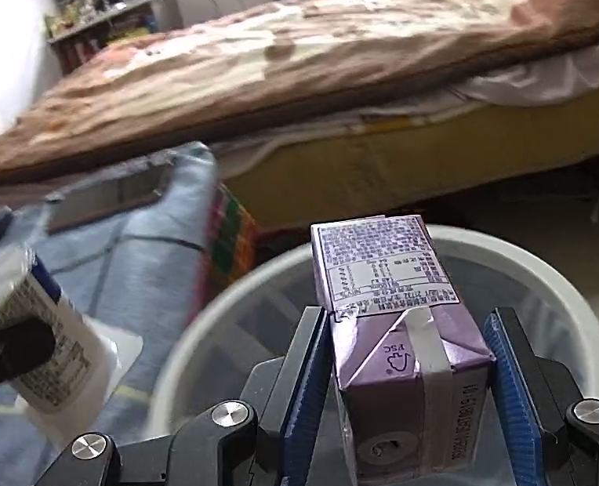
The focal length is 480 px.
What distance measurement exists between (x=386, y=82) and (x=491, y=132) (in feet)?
0.656

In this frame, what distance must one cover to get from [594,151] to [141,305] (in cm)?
80.7

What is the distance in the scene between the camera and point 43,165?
2.747ft

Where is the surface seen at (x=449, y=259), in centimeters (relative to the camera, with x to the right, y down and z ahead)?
(9.5, 1.1, 29.9)

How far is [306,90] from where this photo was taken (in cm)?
80.2

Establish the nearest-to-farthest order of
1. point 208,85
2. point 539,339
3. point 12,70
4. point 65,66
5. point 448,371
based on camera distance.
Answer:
point 448,371 < point 539,339 < point 208,85 < point 12,70 < point 65,66

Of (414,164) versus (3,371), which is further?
(414,164)

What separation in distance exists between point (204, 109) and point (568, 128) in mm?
654

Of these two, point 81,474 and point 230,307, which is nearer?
point 81,474

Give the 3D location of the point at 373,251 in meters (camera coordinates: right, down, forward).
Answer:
(0.021, 0.002, 0.137)

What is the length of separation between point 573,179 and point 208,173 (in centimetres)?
77.9

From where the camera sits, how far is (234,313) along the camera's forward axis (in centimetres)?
30.8

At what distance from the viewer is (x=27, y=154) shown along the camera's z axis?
87.5 cm

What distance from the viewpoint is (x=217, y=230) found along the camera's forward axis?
0.522 metres

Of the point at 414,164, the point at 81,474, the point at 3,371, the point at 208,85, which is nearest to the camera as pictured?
the point at 81,474

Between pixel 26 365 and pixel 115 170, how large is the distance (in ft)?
1.451

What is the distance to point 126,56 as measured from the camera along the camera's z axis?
5.785 feet

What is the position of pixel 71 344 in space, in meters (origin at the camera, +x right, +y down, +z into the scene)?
(-0.086, 0.038, 0.165)

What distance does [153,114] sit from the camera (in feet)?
3.123

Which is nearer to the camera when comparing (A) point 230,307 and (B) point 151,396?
(B) point 151,396

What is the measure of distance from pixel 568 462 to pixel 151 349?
0.915ft

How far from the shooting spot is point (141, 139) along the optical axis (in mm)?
825

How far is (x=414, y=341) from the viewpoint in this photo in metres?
0.108
